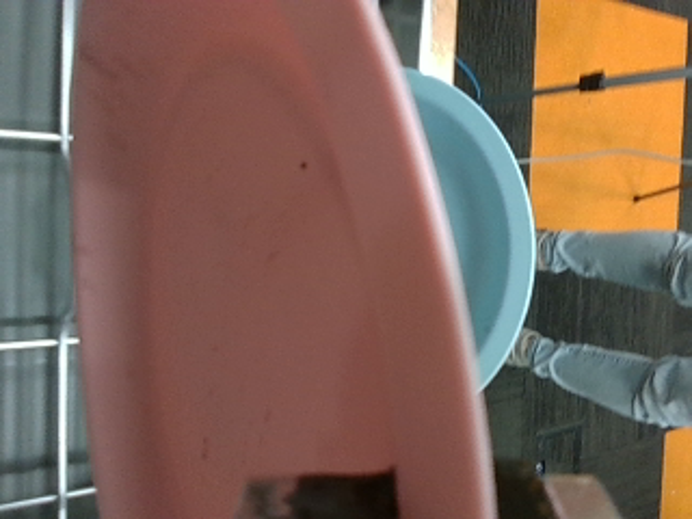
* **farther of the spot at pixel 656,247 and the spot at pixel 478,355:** spot at pixel 656,247
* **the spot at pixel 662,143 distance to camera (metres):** 1.98
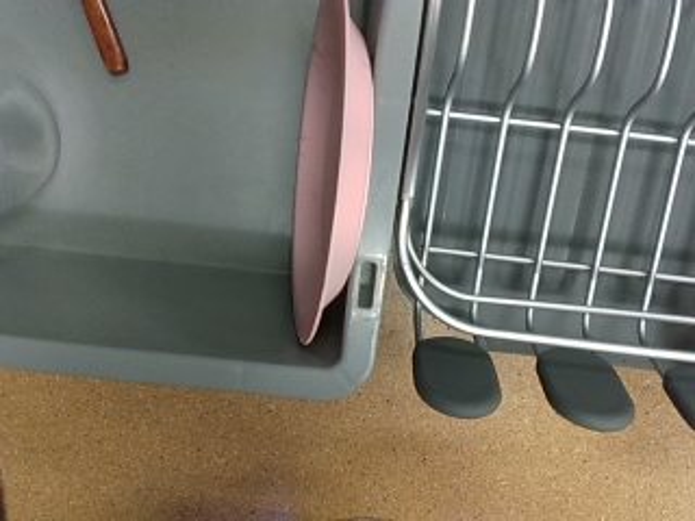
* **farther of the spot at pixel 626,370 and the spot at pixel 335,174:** spot at pixel 626,370
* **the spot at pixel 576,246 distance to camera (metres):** 0.38
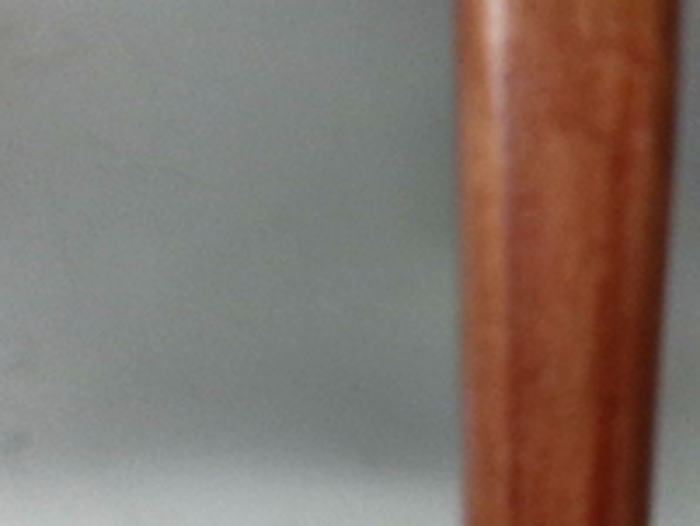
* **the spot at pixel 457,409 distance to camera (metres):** 0.11
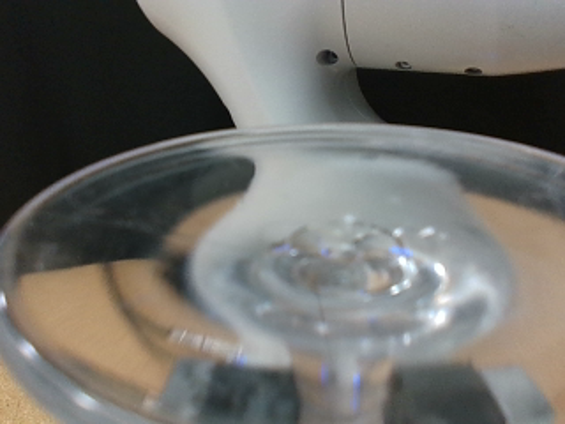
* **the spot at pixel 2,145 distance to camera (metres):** 0.52
